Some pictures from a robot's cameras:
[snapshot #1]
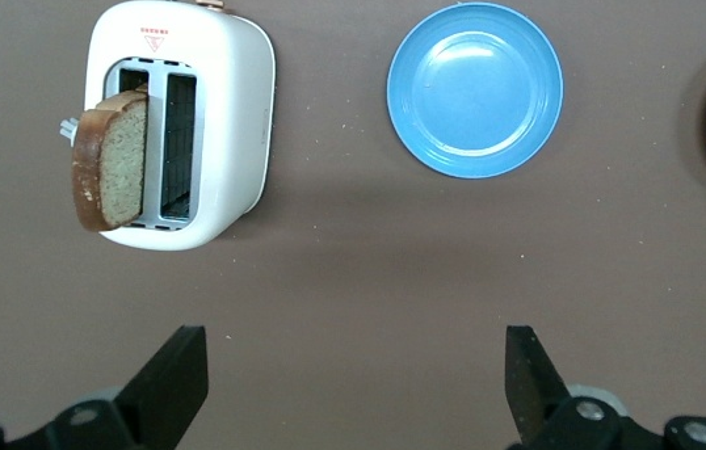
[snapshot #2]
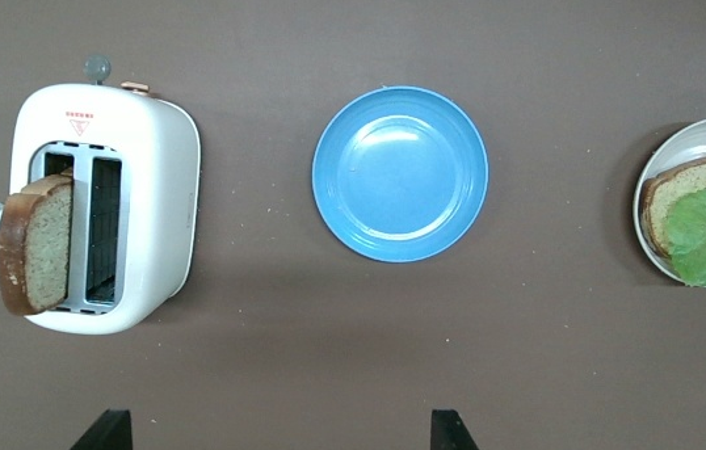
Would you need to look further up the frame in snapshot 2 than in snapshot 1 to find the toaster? no
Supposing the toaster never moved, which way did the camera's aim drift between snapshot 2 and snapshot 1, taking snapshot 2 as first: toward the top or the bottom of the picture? the bottom
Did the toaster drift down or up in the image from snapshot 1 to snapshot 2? down
